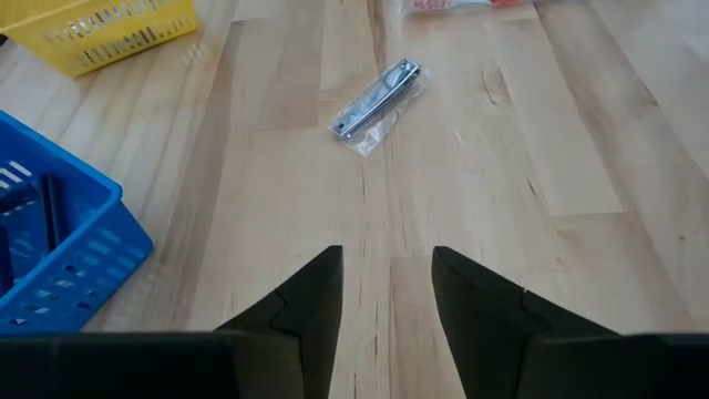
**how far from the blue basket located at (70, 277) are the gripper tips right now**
160 mm

